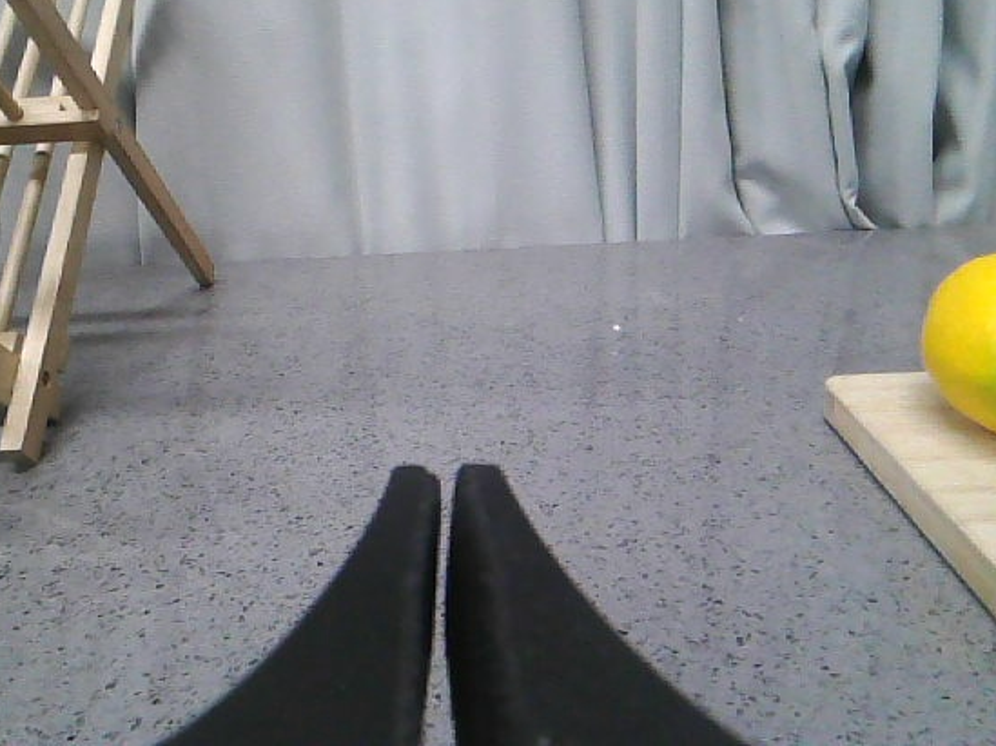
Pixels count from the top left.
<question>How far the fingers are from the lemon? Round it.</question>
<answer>Approximately 11 inches.</answer>
